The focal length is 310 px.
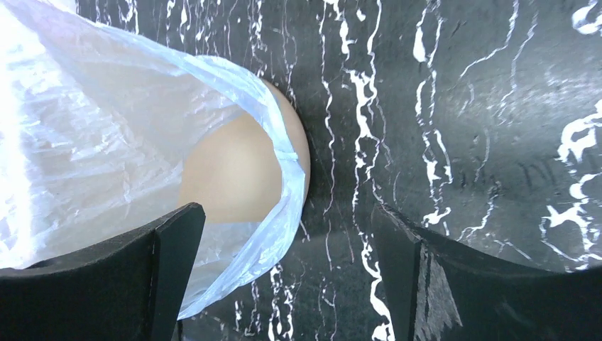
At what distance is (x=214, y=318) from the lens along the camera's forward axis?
0.47 metres

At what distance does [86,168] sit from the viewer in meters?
0.14

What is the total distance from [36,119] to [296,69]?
9.52 inches

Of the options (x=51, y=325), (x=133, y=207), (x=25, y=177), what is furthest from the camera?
(x=133, y=207)

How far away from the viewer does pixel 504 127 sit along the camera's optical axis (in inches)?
8.58

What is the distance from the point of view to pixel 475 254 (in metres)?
0.08

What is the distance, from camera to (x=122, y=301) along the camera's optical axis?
0.08 metres

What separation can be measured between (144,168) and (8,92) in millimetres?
59

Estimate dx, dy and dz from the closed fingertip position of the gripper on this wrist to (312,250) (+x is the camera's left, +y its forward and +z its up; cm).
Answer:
(-1.9, 18.8, -6.6)

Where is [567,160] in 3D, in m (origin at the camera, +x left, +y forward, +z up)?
(-0.174, 0.199, 0.009)

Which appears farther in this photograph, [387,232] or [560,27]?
[560,27]

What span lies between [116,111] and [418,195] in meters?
0.23

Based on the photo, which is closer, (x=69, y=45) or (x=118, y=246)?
(x=118, y=246)

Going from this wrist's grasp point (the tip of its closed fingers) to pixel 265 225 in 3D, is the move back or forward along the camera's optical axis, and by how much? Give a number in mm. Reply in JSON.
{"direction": "forward", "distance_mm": 78}

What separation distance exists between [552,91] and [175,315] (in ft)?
0.83

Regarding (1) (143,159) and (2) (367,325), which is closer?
(1) (143,159)

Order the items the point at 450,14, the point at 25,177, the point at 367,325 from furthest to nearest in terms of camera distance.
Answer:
the point at 367,325 → the point at 450,14 → the point at 25,177

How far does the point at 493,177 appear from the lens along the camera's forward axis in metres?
0.23

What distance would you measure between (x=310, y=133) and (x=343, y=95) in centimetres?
5.3

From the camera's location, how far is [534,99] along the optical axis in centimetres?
20.6

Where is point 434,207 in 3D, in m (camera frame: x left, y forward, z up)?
(-0.109, 0.253, -0.028)

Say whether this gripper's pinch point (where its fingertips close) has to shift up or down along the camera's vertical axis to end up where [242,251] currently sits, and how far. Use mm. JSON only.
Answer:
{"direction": "down", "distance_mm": 36}

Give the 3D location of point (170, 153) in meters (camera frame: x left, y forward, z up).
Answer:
(0.074, 0.172, 0.011)

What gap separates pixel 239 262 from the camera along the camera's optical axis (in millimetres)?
212

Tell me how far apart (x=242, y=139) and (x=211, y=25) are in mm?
262

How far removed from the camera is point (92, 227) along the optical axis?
0.453 feet

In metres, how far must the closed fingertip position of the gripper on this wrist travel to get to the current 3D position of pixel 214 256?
0.08
